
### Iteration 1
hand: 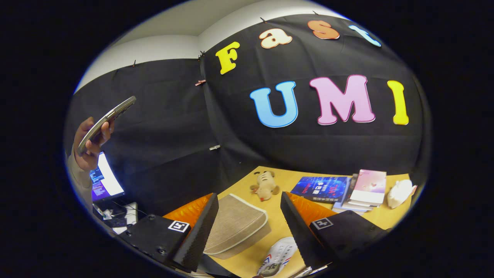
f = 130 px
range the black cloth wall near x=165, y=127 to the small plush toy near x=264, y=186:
935 millimeters.
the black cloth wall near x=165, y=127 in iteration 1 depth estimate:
899 millimeters.

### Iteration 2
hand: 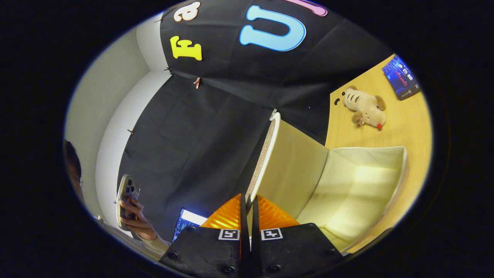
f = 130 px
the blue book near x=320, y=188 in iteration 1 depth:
502 millimeters.
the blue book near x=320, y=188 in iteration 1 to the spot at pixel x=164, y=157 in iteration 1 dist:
1103 millimeters.
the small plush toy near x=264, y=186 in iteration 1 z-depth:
649 millimeters.
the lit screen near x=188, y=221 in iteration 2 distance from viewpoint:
593 millimeters.
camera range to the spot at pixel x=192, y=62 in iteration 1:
1110 millimeters.
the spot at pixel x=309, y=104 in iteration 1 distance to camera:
660 millimeters.
